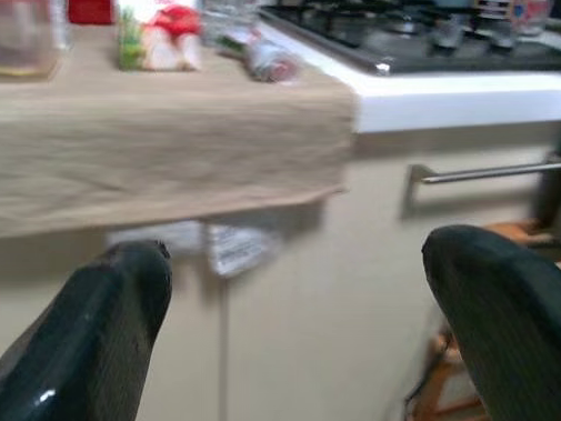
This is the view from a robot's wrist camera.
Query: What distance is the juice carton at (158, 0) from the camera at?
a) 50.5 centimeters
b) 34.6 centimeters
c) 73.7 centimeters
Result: b
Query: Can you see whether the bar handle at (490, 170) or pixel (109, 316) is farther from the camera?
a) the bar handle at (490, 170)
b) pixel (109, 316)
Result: a
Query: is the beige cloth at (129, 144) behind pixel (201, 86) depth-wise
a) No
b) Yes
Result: a
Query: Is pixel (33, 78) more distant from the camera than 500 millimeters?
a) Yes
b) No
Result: b
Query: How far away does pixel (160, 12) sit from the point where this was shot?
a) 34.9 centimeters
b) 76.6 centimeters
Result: a
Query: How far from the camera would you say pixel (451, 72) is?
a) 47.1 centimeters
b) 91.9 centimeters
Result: a
